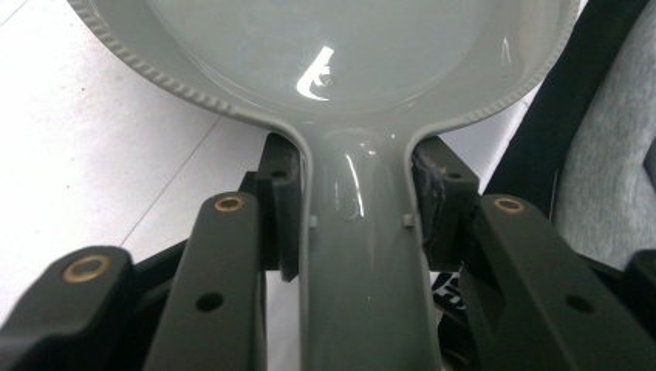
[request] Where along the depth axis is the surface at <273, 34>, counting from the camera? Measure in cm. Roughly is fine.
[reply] 12 centimeters
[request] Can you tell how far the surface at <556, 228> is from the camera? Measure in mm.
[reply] 214 millimeters
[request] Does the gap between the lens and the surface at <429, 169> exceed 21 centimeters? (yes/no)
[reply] No
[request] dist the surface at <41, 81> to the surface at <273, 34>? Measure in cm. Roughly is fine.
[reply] 9 centimeters
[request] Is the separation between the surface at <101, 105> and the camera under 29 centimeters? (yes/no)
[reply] Yes
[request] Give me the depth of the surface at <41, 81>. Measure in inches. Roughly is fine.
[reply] 5 inches
